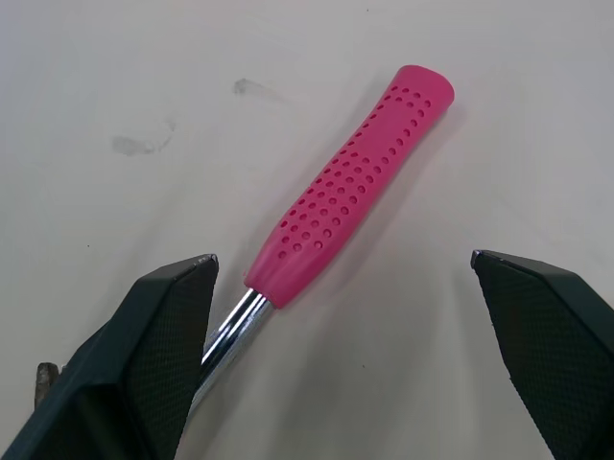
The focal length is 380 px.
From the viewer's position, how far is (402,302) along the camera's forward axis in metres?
0.114

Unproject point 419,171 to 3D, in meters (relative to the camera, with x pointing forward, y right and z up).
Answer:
(0.135, 0.041, 0.023)

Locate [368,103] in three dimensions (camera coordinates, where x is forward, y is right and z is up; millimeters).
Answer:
(151, 26, 53)

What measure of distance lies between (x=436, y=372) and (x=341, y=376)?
0.027 m

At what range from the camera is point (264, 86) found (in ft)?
0.524

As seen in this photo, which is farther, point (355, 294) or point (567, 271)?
point (355, 294)

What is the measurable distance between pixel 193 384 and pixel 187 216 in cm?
6.8

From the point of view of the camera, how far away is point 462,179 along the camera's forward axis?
0.132m

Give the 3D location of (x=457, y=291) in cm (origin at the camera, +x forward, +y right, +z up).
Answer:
(11.4, 4.6, -1.8)

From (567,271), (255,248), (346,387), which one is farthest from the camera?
(255,248)

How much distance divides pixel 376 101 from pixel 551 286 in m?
0.105

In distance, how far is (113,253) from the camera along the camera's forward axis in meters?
0.130

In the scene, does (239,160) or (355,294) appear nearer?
(355,294)

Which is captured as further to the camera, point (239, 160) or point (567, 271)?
point (239, 160)

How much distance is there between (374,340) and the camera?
0.360 ft

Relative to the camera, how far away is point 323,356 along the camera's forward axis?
0.109m

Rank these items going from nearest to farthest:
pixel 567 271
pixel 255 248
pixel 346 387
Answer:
1. pixel 567 271
2. pixel 346 387
3. pixel 255 248

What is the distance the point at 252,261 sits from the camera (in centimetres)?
12.4

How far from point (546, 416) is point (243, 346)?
7.8 cm

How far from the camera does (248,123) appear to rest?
0.152 metres

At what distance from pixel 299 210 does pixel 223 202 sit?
0.108 feet

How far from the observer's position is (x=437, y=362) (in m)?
0.105

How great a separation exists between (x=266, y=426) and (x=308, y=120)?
0.111 metres
